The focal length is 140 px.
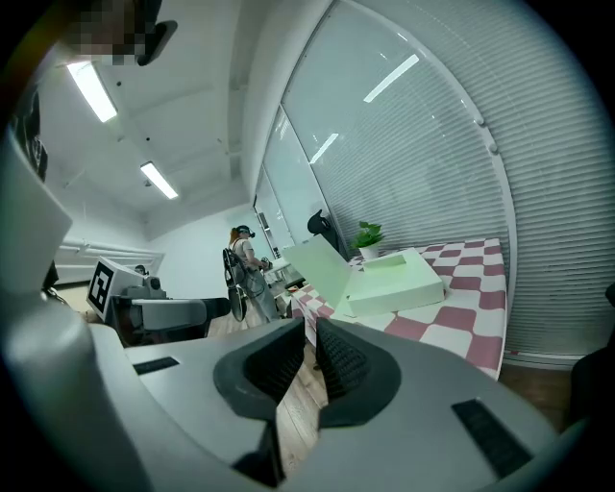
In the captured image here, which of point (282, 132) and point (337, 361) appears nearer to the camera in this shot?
point (337, 361)

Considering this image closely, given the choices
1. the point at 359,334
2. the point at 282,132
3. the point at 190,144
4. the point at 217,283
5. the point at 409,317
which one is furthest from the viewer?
the point at 217,283

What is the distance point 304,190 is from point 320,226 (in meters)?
0.486

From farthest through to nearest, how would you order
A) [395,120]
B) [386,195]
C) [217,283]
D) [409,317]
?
1. [217,283]
2. [386,195]
3. [395,120]
4. [409,317]

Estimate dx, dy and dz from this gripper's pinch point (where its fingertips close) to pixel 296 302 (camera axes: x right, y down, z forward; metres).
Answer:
(-0.062, 0.261, 0.667)

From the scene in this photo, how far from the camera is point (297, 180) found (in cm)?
146.2

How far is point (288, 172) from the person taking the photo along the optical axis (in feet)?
5.080

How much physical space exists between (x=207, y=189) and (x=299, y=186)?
3.440 m

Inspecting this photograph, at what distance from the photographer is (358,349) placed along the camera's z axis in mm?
64

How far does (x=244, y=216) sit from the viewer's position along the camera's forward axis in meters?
3.744

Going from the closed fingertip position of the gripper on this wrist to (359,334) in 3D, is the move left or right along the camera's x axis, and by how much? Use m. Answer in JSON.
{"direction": "right", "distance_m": 0.037}

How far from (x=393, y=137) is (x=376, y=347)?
34.07 inches

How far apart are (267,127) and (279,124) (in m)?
0.303

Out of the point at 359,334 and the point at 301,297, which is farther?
the point at 301,297

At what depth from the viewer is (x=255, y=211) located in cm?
384.7

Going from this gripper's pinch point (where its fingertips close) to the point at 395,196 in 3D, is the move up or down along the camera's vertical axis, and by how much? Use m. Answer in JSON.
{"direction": "up", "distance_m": 0.321}

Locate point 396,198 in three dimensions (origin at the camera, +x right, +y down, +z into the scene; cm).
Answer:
(47.7, -25.7, 70.2)

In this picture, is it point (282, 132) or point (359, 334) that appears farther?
point (282, 132)

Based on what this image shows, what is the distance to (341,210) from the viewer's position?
1.111 meters

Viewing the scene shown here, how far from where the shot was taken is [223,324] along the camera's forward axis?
2.800 m

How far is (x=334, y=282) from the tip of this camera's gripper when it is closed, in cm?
43.7

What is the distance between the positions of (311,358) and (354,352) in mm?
1447

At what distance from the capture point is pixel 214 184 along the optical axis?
347.4 cm

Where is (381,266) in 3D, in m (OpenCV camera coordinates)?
(0.319, 0.093, 0.600)

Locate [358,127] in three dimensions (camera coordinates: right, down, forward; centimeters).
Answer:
(29.0, -68.7, 68.1)

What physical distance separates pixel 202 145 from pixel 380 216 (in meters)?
3.315

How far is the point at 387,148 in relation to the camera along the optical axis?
24.29 inches
